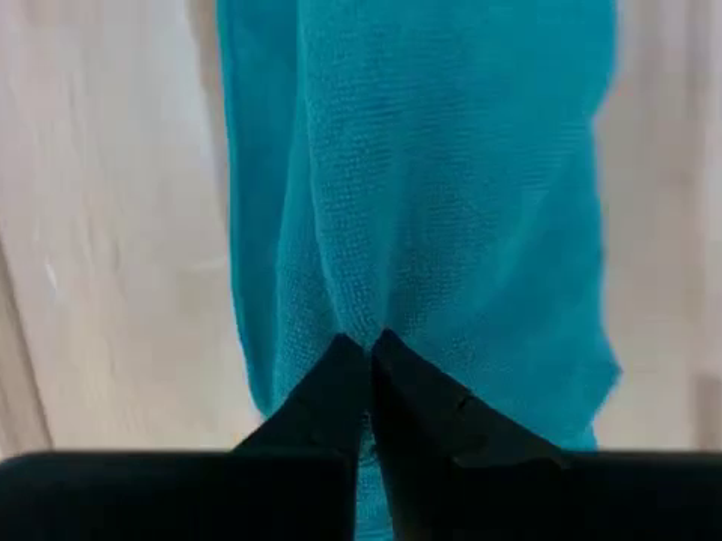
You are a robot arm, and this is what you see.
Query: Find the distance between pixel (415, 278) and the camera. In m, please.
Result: The camera is 0.12 meters from pixel (415, 278).
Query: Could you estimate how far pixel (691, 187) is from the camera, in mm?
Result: About 147 millimeters.
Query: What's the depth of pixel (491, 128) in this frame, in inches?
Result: I'd say 5 inches.
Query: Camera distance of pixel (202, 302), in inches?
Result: Somewhere near 6 inches.
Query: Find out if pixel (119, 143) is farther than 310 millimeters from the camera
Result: No
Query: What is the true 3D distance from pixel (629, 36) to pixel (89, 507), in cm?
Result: I get 16 centimeters.
